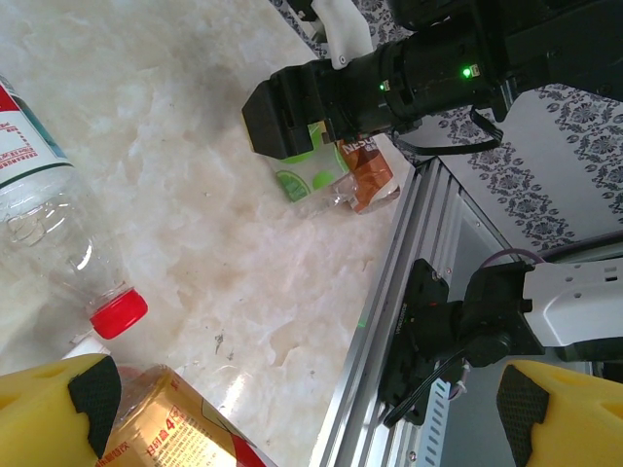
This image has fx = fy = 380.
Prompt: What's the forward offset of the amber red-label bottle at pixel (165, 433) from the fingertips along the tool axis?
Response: 3 in

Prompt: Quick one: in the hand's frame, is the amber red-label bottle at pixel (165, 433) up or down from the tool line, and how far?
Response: down 5 in

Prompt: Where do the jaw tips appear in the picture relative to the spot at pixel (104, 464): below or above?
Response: above

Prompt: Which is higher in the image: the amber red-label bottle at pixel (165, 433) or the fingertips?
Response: the fingertips

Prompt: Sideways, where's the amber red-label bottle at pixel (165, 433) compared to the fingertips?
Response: left 3 in

